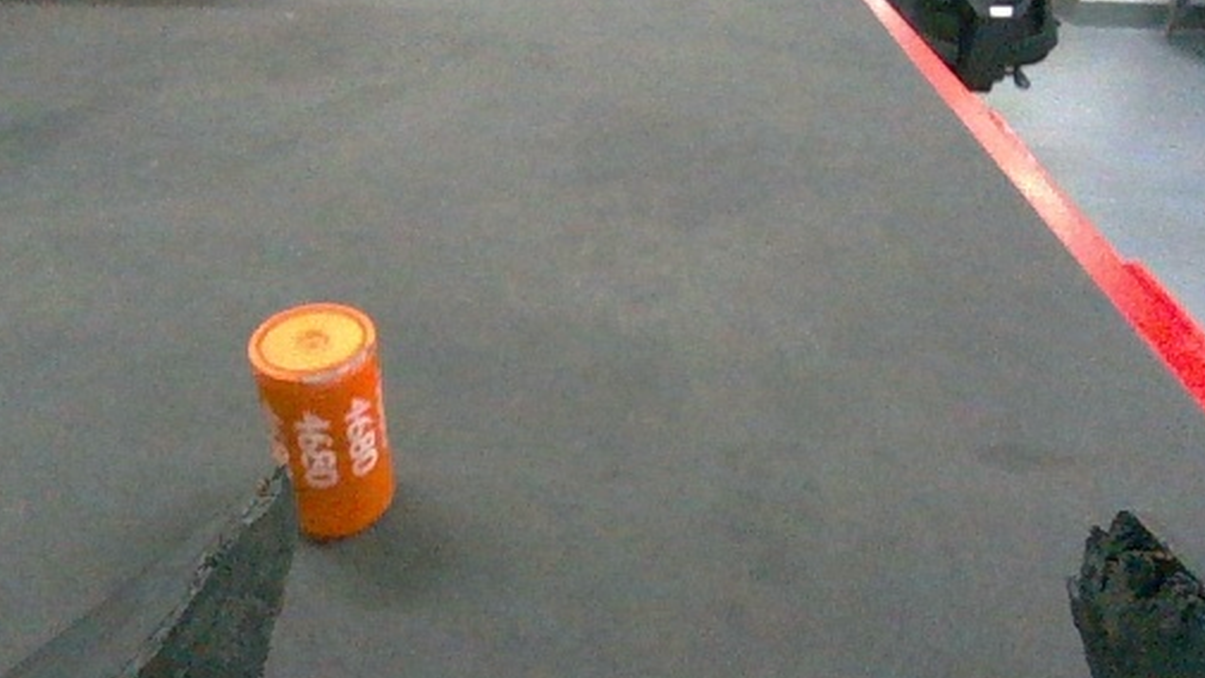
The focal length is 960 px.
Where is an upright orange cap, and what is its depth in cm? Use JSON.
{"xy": [323, 421], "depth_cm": 34.4}
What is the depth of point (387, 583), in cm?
35.7
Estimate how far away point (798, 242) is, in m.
0.610
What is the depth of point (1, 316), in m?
0.508
